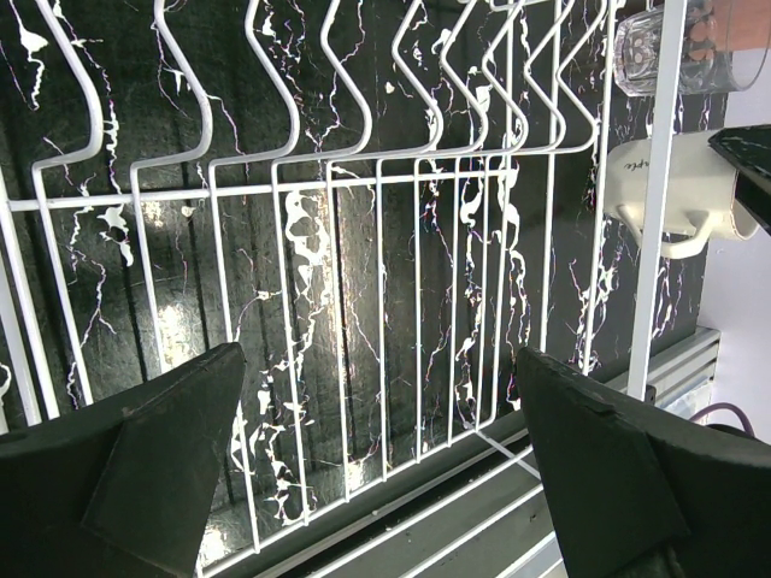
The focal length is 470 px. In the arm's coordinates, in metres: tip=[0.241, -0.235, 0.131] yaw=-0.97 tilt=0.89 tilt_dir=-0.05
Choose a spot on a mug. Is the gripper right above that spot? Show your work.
Mug: pixel (702, 211)
Going straight down, the gripper lands at: (242, 291)
Offset right in the image ≈ 0.308 m
Offset up in the image ≈ 0.042 m
Image right, in the arm's axes = (cos(yaw), sin(yaw)) = (cos(-0.97), sin(-0.97)) = (0.565, -0.825)
Image up, in the arm's axes = (-sin(yaw), cos(yaw)) = (0.825, 0.565)
Move = offset right · image right + offset up · image up = 0.308 · (0.565, -0.825) + 0.042 · (0.825, 0.565) = (0.209, -0.230) m
Target = tip + move = (0.241, -0.235) + (0.209, -0.230) = (0.450, -0.465) m
Distance to move = √(0.209² + (-0.230)²) = 0.311 m
Lined up (within 0.02 m)? 0.311 ≥ 0.02, so no
